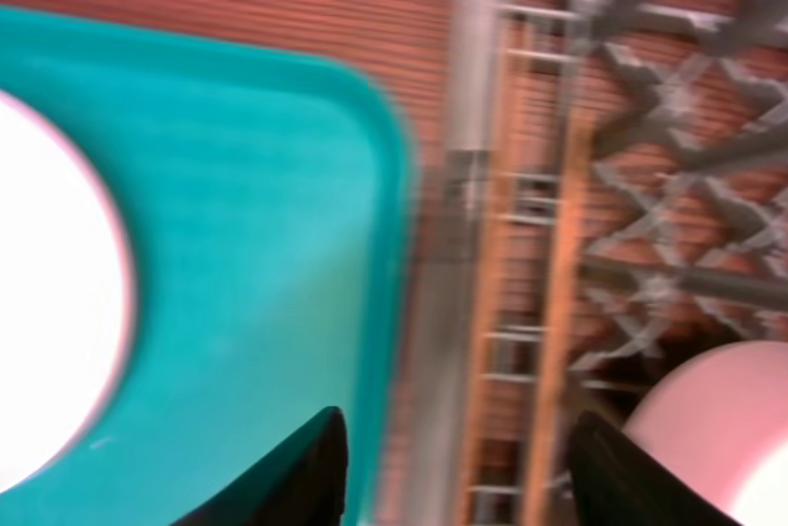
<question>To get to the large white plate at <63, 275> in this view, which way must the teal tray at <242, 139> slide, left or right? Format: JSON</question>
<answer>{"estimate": "left"}</answer>
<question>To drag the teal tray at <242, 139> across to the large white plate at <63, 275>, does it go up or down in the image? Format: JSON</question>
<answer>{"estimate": "down"}</answer>
